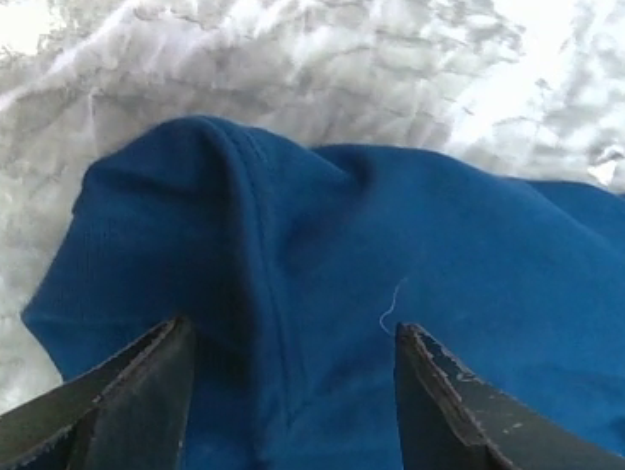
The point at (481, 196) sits 0.170 metres from the camera.
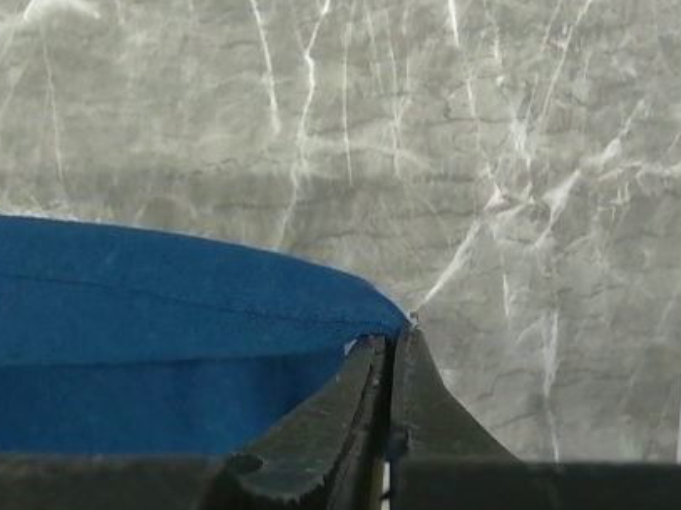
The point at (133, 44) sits 0.238 metres from the camera.
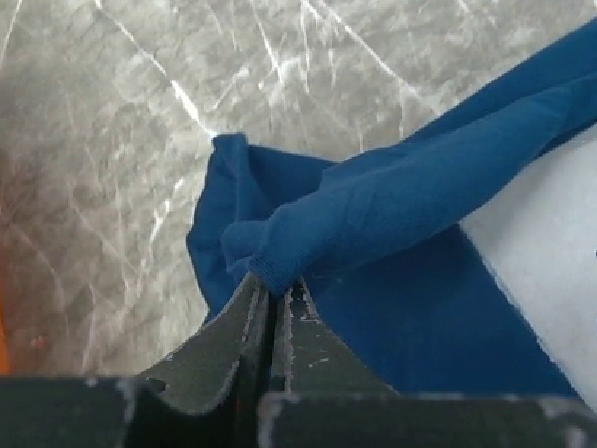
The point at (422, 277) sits 0.298 metres from the camera.
